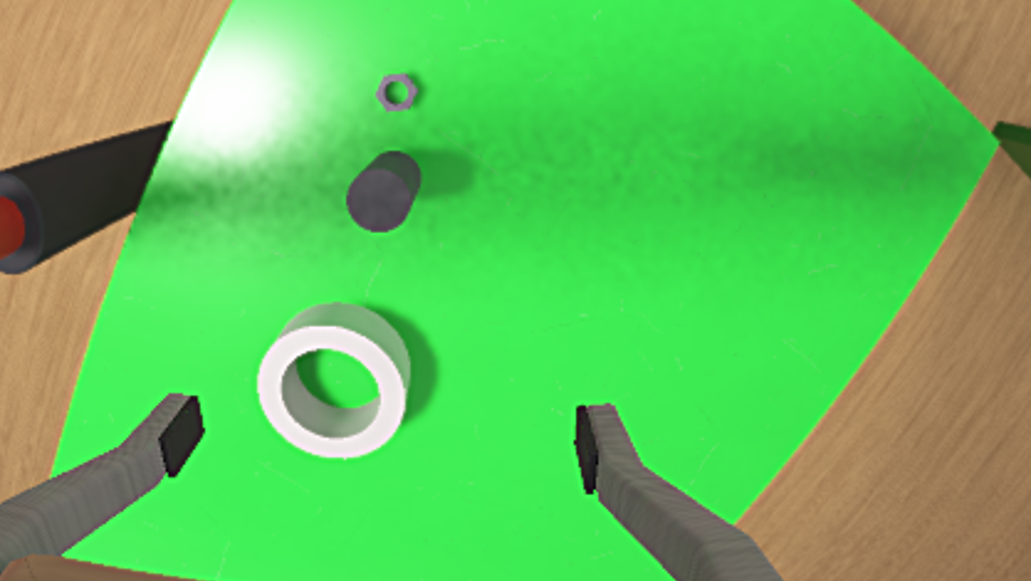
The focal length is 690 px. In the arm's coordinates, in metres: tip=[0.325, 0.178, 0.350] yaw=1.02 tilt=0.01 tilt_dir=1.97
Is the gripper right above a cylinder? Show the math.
Cylinder: pixel (384, 191)
Spot straight below the gripper: (443, 187)
Gap right in the picture ≈ -0.031 m
Gap up in the picture ≈ 0.013 m
Picture right, in the arm's axes = (cos(yaw), sin(yaw)) = (cos(1.02), sin(1.02)) = (0.523, 0.852)
Picture up, in the arm's axes = (-sin(yaw), cos(yaw)) = (-0.852, 0.523)
Move = gap right * picture right + gap up * picture up = -0.031 * (0.523, 0.852) + 0.013 * (-0.852, 0.523) = (-0.027, -0.020) m
Goal = tip + move = (0.325, 0.178) + (-0.027, -0.020) = (0.298, 0.158) m
Length of the move = sqrt((-0.027)^2 + (-0.020)^2) = 0.034 m
Lined up (within 0.02 m)? 0.034 >= 0.02, so no
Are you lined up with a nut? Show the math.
Nut: pixel (384, 97)
Spot straight below the gripper: (443, 187)
Gap right in the picture ≈ -0.039 m
Gap up in the picture ≈ 0.066 m
Picture right, in the arm's axes = (cos(yaw), sin(yaw)) = (cos(1.02), sin(1.02)) = (0.523, 0.852)
Picture up, in the arm's axes = (-sin(yaw), cos(yaw)) = (-0.852, 0.523)
Move = gap right * picture right + gap up * picture up = -0.039 * (0.523, 0.852) + 0.066 * (-0.852, 0.523) = (-0.077, 0.001) m
Goal = tip + move = (0.325, 0.178) + (-0.077, 0.001) = (0.248, 0.179) m
Length of the move = sqrt((-0.077)^2 + 0.001^2) = 0.077 m
Lined up (within 0.02 m)? 0.077 >= 0.02, so no
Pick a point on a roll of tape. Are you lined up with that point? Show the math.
Roll of tape: pixel (320, 416)
Spot straight below the gripper: (443, 187)
Gap right in the picture ≈ -0.100 m
Gap up in the picture ≈ -0.180 m
Picture right, in the arm's axes = (cos(yaw), sin(yaw)) = (cos(1.02), sin(1.02)) = (0.523, 0.852)
Picture up, in the arm's axes = (-sin(yaw), cos(yaw)) = (-0.852, 0.523)
Move = gap right * picture right + gap up * picture up = -0.100 * (0.523, 0.852) + (-0.180) * (-0.852, 0.523) = (0.101, -0.179) m
Goal = tip + move = (0.325, 0.178) + (0.101, -0.179) = (0.426, -0.001) m
Length of the move = sqrt(0.101^2 + (-0.179)^2) = 0.206 m
Lined up (within 0.02 m)? 0.206 >= 0.02, so no
